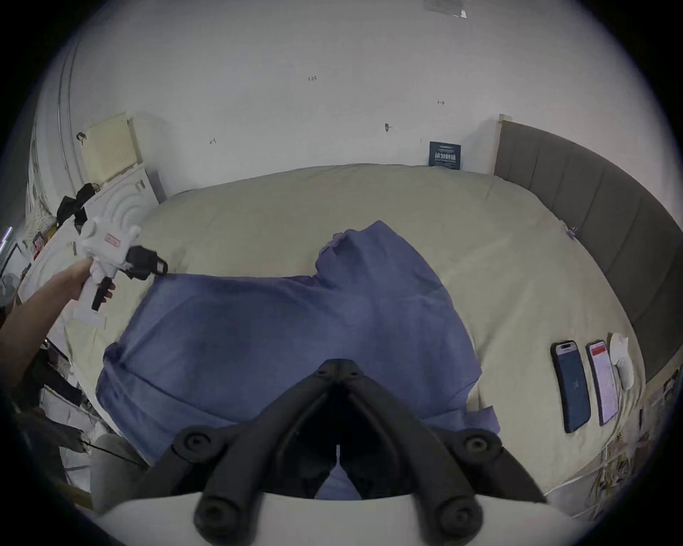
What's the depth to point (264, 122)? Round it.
80 cm.
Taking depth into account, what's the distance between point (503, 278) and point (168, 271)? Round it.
73 cm.
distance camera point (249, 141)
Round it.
87 cm.
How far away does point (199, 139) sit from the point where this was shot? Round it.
84 cm.
